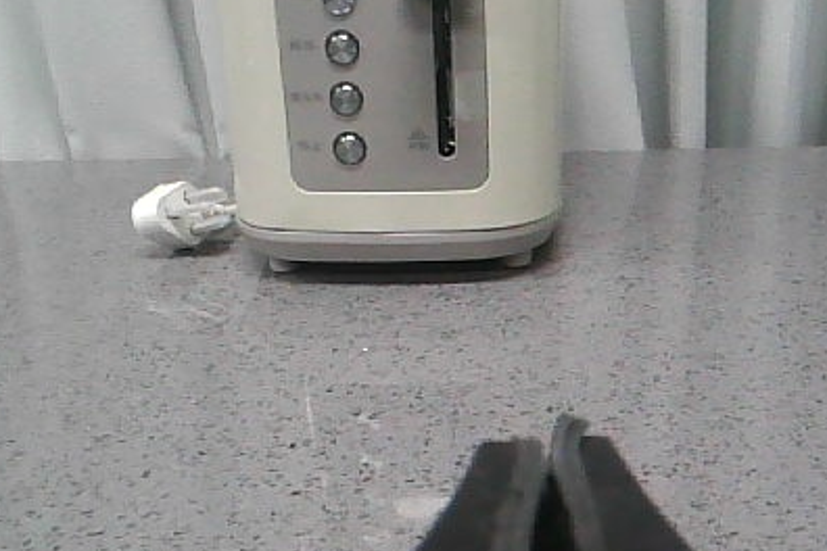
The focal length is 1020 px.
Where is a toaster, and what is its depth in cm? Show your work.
Pixel: (385, 44)
Endpoints: (225, 56), (559, 47)
Apparent size = √((559 - 225)² + (56 - 47)²) = 334 px
Actual size ≈ 13.8 cm
Distance = focal length × actual size / apparent size = 1020 × 13.8 / 334 = 42.1 cm
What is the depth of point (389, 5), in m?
0.406
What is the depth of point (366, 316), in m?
0.421
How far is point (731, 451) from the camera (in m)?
0.316
